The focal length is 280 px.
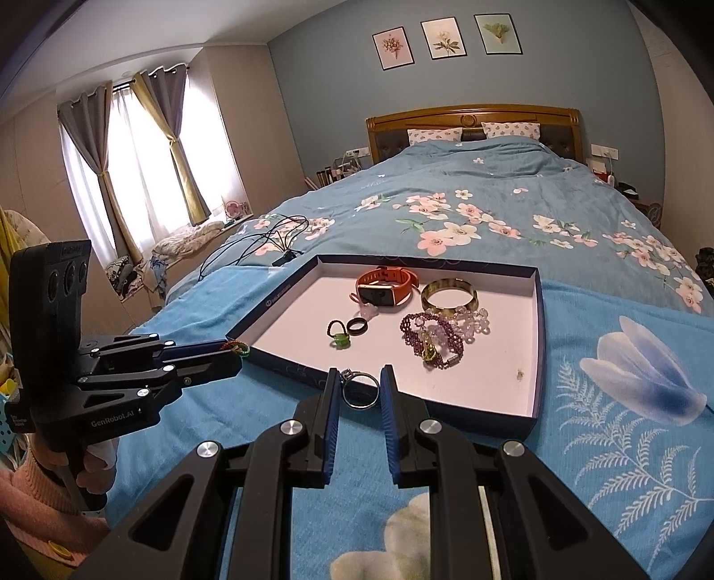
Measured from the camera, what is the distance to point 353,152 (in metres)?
2.329

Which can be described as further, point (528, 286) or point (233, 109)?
point (233, 109)

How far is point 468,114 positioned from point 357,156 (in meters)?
1.147

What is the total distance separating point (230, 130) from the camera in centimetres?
190.5

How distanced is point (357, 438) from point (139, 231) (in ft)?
8.476

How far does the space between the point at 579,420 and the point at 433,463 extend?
6.40 inches

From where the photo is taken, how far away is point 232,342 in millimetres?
176

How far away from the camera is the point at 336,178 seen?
7.696ft

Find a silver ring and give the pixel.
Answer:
[359, 389]

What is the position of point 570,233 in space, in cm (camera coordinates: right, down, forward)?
(56.4, -20.1, 54.9)

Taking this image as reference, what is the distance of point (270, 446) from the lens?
69 mm

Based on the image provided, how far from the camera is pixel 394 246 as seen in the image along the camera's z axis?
0.549 meters

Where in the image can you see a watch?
[386, 286]

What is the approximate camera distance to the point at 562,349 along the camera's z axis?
0.195 meters

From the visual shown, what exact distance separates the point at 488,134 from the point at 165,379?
2.147 metres

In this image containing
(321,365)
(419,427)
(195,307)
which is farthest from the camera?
(195,307)

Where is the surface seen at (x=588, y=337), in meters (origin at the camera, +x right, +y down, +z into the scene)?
(0.218, 0.027, 0.191)

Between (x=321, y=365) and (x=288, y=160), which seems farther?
(x=288, y=160)

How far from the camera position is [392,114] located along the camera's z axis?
6.188 ft
